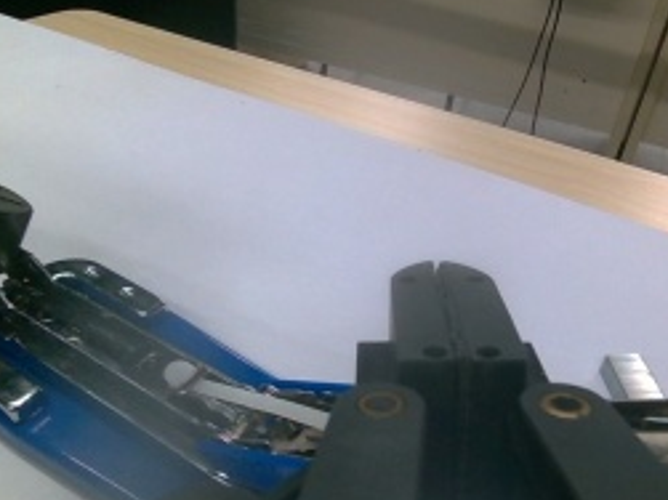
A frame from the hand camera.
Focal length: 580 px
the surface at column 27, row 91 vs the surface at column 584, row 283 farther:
surface at column 27, row 91
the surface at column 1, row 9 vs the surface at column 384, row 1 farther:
surface at column 384, row 1
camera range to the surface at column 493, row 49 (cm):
133
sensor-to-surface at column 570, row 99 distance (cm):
131
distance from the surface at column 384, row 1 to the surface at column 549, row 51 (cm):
41
